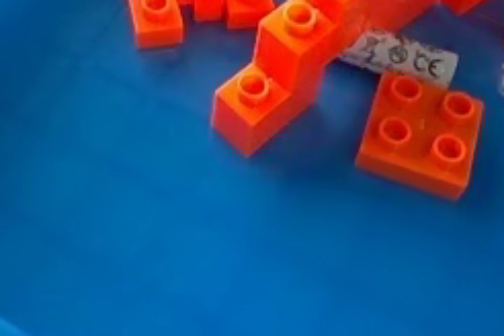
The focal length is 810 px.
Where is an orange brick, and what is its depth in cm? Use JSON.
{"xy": [423, 130], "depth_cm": 22.7}
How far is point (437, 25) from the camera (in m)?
0.263
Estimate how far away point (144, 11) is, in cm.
24.8
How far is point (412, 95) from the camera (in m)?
0.234
